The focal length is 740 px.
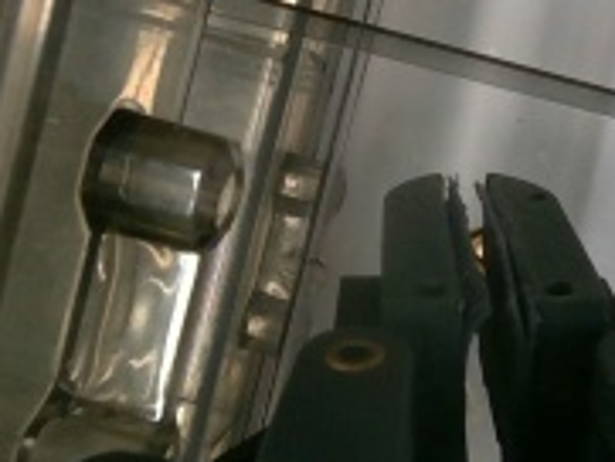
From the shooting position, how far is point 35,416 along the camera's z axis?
6.7 cm

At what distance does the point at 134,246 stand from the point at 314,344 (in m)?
0.02

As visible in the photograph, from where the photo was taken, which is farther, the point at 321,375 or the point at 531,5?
the point at 531,5

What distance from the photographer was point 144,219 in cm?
6.5

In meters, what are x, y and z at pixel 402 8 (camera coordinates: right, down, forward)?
(0.019, -0.044, 0.144)

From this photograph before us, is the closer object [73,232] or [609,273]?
[73,232]

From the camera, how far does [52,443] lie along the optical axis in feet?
0.20

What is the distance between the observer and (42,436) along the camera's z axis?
67 millimetres

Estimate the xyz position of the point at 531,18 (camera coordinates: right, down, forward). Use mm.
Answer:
(45, -42, 140)

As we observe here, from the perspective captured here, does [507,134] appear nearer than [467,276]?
No

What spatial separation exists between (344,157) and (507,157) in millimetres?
32

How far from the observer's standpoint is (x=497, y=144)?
143 mm

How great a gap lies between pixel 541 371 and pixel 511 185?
3.2 cm

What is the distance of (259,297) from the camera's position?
145mm

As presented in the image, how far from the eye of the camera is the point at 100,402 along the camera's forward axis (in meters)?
0.07

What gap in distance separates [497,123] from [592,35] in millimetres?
26

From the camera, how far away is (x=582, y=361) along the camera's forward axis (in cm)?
7.4
